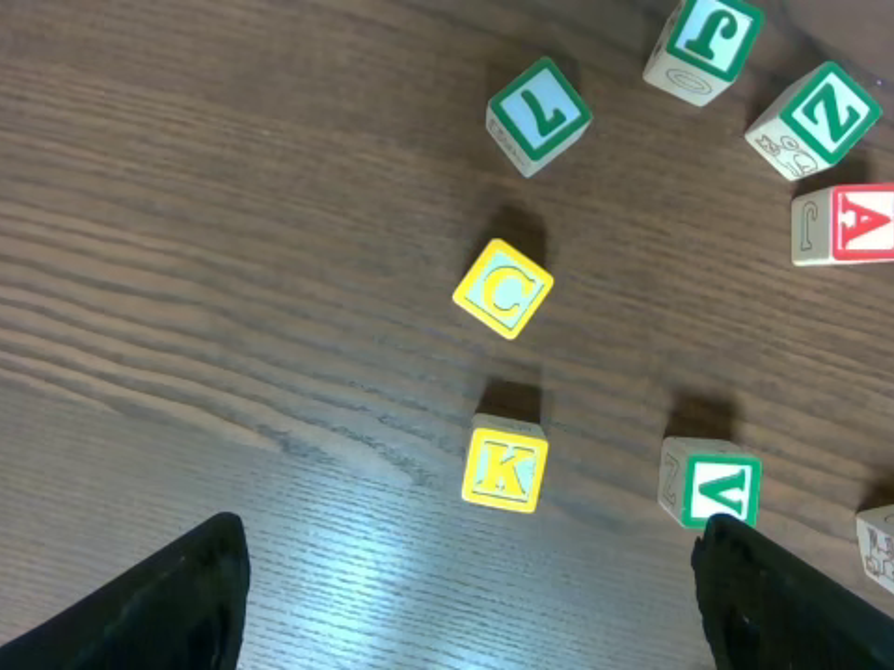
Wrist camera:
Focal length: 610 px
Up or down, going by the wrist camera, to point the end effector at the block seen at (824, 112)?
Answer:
Up.
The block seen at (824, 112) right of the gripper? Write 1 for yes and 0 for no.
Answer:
1
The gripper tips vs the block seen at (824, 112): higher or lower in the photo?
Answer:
Lower.
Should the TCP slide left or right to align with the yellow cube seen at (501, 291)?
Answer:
Right.
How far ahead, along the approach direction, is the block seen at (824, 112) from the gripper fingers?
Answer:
174 mm.
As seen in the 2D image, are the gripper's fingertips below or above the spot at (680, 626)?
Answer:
Above.
